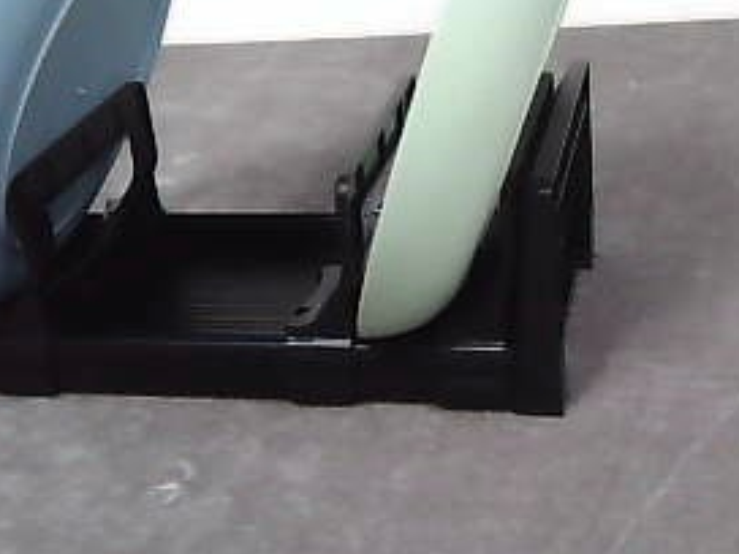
In the depth comparison of the blue plate at 1,44 and the green plate at 482,44, the closer one is the green plate.
The picture puts the point at 713,335 at a depth of 42 centimetres.
Between the point at 256,96 and the point at 639,302, the greater distance from the camera belongs to the point at 256,96.
The picture puts the point at 286,509 at a depth of 36 centimetres.
